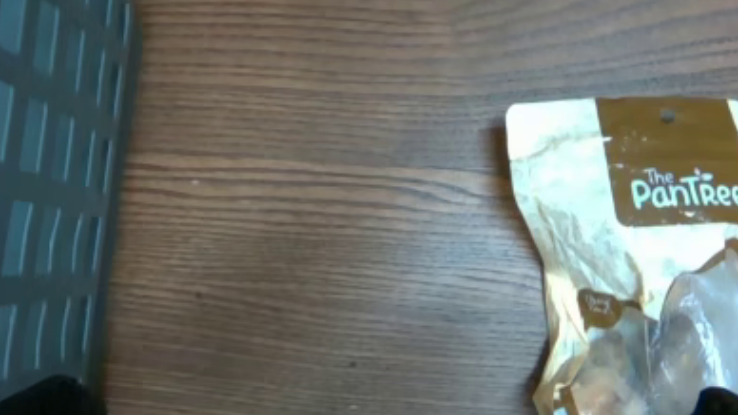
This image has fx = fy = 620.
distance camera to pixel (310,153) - 335 mm
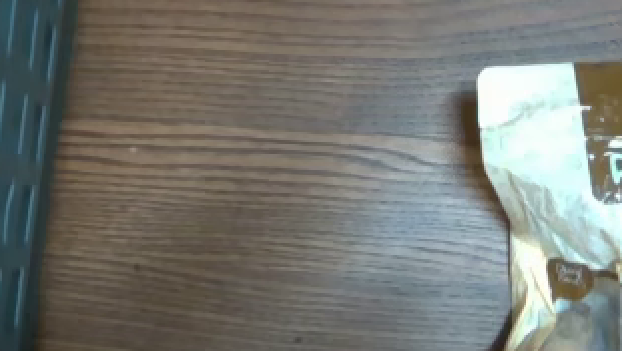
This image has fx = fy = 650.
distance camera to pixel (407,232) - 324 mm
